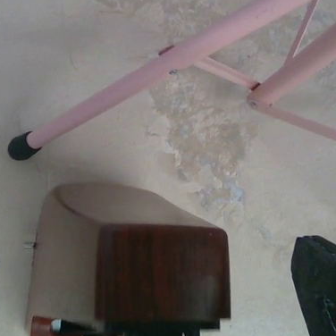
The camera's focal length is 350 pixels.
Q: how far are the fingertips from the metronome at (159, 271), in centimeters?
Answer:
0.7 centimeters
